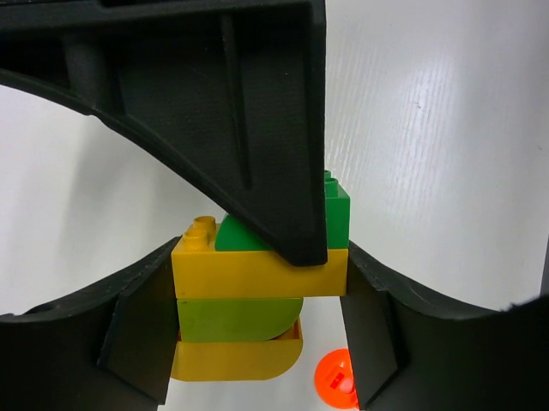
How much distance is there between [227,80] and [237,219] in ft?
0.151

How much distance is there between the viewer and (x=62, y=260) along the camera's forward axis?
0.858ft

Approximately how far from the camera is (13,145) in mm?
264

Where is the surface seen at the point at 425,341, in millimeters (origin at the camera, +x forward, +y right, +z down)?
(61, 27, 25)

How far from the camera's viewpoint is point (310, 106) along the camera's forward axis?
9.0 cm

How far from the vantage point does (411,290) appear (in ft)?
0.283

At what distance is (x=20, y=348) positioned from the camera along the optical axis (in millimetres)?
51

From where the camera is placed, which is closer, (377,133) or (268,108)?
(268,108)

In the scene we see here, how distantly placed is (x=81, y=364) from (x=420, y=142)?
274 millimetres

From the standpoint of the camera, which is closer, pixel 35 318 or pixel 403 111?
pixel 35 318

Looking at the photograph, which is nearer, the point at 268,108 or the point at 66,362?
the point at 66,362

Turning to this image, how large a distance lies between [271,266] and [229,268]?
0.050 ft

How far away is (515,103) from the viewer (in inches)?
10.95

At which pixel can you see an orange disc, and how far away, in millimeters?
(336,380), 259 millimeters

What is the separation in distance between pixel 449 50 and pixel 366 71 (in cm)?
7.3

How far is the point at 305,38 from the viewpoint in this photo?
84 millimetres

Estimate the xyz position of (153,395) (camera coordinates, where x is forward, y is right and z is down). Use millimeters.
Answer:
(103, -39, 59)

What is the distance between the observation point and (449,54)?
0.278 m
